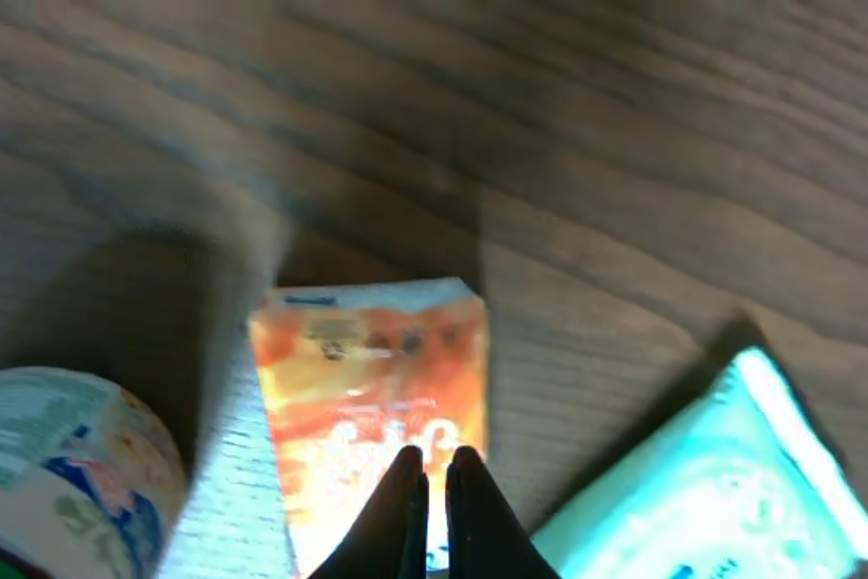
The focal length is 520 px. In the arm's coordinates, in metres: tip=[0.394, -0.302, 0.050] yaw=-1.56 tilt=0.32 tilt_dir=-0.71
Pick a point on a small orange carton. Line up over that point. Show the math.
Small orange carton: pixel (373, 378)
Where the gripper would land: (409, 422)
Error right in the picture ≈ -0.008 m
Error up in the picture ≈ 0.010 m
Picture right, in the arm's axes = (cos(yaw), sin(yaw)) = (cos(-1.56), sin(-1.56)) = (0.011, -1.000)
Picture up, in the arm's axes = (-sin(yaw), cos(yaw)) = (1.000, 0.011)
Move = error right * picture right + error up * picture up = -0.008 * (0.011, -1.000) + 0.010 * (1.000, 0.011) = (0.010, 0.008) m
Goal = tip + move = (0.394, -0.302) + (0.010, 0.008) = (0.404, -0.294) m
Distance to move = sqrt(0.010^2 + 0.008^2) = 0.013 m
Lined up before moving (within 0.02 m)? 0.013 < 0.02, so yes
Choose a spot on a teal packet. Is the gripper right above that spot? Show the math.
Teal packet: pixel (719, 481)
Where the gripper would land: (409, 422)
Error right in the picture ≈ 0.093 m
Error up in the picture ≈ -0.032 m
Picture right, in the arm's axes = (cos(yaw), sin(yaw)) = (cos(-1.56), sin(-1.56)) = (0.011, -1.000)
Picture up, in the arm's axes = (-sin(yaw), cos(yaw)) = (1.000, 0.011)
Move = error right * picture right + error up * picture up = 0.093 * (0.011, -1.000) + (-0.032) * (1.000, 0.011) = (-0.031, -0.093) m
Goal = tip + move = (0.394, -0.302) + (-0.031, -0.093) = (0.363, -0.395) m
Distance to move = sqrt((-0.031)^2 + (-0.093)^2) = 0.098 m
Lined up (within 0.02 m)? 0.098 >= 0.02, so no
